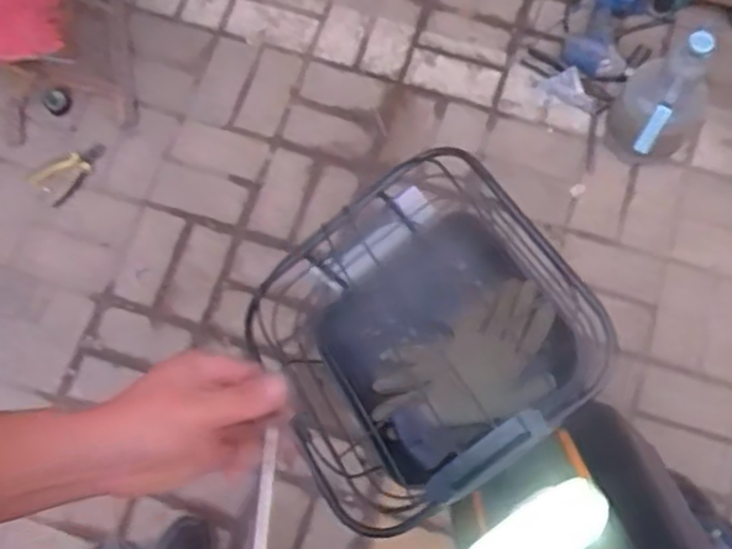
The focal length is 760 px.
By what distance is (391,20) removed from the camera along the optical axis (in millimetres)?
1564

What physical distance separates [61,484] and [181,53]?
127.0 cm

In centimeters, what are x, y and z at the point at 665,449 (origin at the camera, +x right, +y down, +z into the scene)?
(52.4, 30.5, 132.0)

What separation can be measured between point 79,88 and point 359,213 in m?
0.932

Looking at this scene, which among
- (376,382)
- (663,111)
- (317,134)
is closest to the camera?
(376,382)

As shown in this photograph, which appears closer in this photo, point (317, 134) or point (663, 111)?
point (663, 111)

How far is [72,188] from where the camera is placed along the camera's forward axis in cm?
147.1

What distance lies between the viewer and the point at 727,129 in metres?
1.472

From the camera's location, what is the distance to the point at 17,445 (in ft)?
1.401

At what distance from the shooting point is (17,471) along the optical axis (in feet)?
1.403

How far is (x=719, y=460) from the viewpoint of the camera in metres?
1.306

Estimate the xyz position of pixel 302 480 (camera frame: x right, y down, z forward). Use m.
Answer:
(-0.109, 0.354, 1.312)

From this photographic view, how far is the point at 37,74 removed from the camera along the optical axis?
4.914 ft

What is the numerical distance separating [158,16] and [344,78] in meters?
0.412

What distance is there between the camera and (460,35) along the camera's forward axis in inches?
60.85

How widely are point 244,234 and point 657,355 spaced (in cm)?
79.9

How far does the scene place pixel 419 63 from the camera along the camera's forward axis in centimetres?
153.5

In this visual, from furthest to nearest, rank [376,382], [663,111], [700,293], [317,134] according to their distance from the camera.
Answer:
[317,134]
[700,293]
[663,111]
[376,382]

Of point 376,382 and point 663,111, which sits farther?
point 663,111

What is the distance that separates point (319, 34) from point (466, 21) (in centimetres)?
30.3

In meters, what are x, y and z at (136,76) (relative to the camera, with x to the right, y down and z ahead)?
(-0.459, -0.397, 1.531)

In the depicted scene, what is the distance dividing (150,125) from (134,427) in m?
1.162
